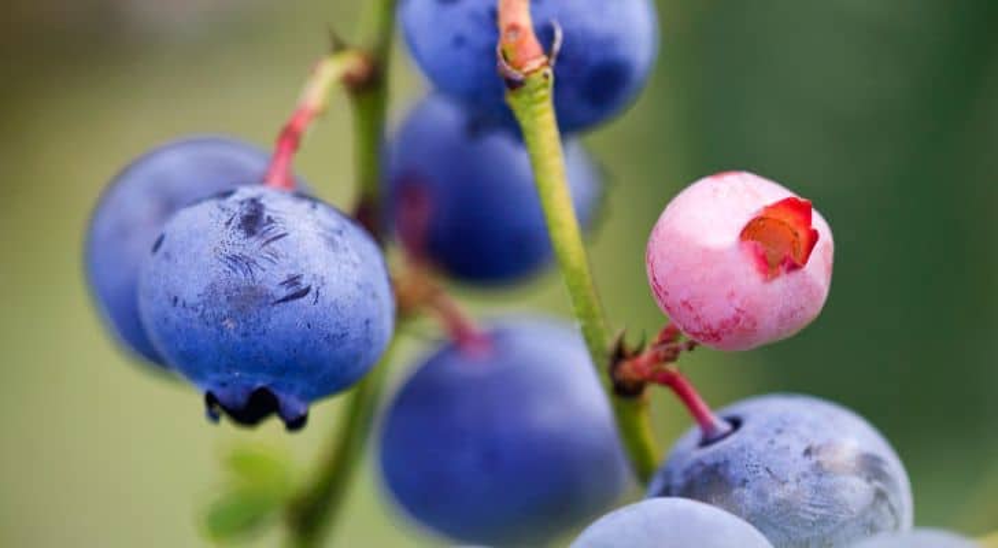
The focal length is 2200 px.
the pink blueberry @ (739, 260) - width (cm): 1
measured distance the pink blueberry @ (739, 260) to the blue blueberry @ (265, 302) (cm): 3
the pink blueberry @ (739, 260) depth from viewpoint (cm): 12
